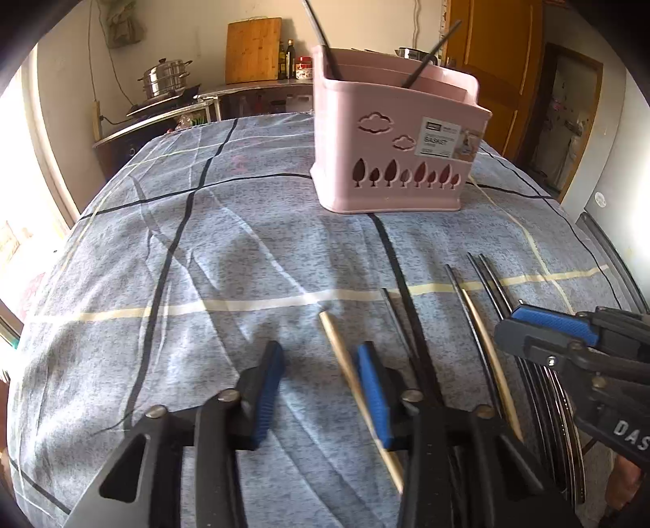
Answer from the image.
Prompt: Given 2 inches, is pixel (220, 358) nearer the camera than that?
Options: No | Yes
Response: No

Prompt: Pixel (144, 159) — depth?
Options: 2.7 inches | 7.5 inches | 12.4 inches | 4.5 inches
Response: 12.4 inches

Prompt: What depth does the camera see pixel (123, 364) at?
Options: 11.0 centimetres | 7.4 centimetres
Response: 11.0 centimetres

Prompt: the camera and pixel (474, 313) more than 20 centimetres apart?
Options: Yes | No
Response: No

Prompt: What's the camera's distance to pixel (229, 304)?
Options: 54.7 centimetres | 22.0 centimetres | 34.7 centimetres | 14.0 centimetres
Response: 14.0 centimetres

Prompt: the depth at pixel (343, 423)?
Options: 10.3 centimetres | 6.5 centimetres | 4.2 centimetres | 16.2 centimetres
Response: 10.3 centimetres

